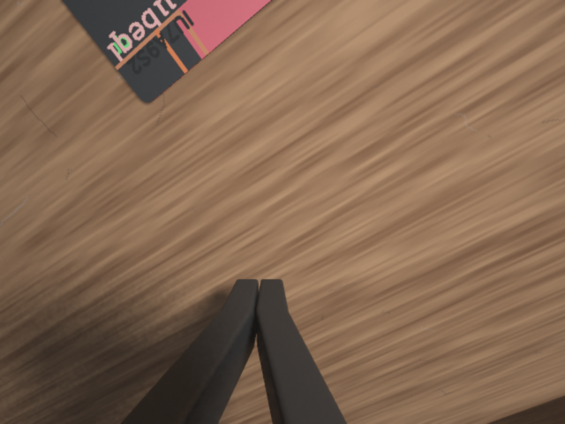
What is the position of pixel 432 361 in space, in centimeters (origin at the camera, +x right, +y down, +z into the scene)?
(6.7, 6.7, 13.7)

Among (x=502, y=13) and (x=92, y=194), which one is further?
(x=92, y=194)

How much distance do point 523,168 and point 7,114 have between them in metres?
0.184

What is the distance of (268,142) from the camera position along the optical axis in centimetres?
10.9

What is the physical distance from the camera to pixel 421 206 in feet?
0.375

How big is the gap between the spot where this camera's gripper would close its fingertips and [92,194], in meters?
0.076

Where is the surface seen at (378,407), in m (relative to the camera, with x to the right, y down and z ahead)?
(0.046, 0.094, 0.147)

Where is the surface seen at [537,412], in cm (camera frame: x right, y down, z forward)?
(93.4, 73.6, 112.6)

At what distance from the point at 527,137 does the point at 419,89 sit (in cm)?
4.1

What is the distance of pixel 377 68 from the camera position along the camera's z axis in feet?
0.328

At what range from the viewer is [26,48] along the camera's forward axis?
0.336 feet

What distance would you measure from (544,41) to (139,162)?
140mm

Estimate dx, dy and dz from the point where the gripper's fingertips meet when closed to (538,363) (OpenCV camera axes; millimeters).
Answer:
(120, 37, 29)

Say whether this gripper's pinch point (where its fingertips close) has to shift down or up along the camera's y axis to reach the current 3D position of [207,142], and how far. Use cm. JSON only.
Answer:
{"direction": "up", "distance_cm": 5.4}

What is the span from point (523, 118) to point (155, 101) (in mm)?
125

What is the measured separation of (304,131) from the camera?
0.107 m

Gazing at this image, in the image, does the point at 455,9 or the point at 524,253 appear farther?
the point at 524,253

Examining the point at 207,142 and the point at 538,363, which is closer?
the point at 207,142

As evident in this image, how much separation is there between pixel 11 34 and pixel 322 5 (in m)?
0.102

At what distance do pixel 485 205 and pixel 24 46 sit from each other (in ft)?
0.557

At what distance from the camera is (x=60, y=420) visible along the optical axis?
159 mm

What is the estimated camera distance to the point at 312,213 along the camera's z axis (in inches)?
4.61

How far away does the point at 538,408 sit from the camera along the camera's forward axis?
1.119 meters

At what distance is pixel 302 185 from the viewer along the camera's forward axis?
0.373 feet

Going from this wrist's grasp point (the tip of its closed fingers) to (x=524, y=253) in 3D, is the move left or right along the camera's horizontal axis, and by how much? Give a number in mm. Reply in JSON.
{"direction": "right", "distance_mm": 101}
